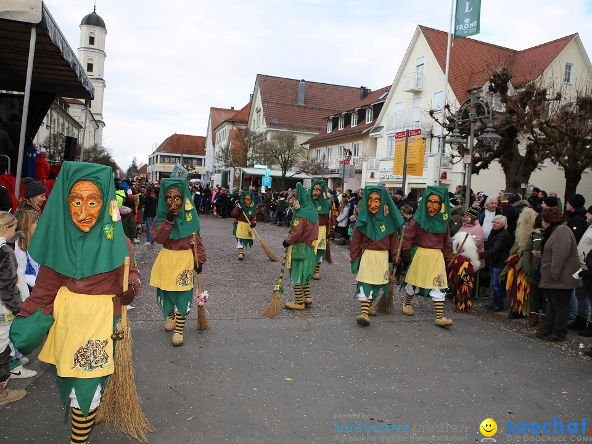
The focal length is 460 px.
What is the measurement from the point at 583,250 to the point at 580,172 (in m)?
9.76

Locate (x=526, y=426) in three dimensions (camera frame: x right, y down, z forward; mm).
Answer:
(2024, 1791, 4022)

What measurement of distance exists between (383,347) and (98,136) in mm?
67035

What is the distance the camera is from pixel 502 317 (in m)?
7.64

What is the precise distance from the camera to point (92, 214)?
10.4 feet

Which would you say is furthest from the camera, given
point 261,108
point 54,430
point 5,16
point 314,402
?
point 261,108

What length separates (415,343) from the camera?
19.8 ft

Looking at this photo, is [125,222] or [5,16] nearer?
[5,16]

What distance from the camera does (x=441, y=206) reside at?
6.80 m

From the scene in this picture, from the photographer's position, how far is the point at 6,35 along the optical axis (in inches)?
297

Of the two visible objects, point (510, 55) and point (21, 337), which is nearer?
point (21, 337)

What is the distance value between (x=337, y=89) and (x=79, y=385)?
5390 centimetres

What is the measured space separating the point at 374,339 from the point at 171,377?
2759 millimetres

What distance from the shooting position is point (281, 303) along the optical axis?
25.6 feet

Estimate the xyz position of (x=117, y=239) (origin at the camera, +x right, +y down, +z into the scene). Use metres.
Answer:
(-1.27, 0.12, 3.23)

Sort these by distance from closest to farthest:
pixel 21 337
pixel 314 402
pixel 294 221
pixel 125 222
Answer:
pixel 21 337 → pixel 314 402 → pixel 294 221 → pixel 125 222

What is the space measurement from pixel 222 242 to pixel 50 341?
41.5 feet

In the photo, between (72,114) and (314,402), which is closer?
(314,402)

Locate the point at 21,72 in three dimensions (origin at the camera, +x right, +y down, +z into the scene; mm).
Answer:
(-6039, -3295, 9957)

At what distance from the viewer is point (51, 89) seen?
10307mm

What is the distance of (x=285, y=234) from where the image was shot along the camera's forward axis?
1932cm

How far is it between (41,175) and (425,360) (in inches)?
324

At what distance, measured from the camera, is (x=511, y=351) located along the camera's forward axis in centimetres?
591
